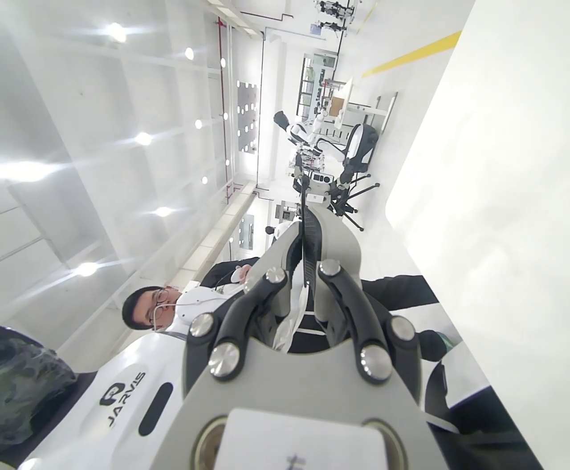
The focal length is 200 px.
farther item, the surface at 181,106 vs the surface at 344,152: The surface at 181,106
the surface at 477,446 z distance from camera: 0.48m
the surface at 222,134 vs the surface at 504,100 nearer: The surface at 504,100
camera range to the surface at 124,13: 3.16m
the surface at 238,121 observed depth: 6.47m
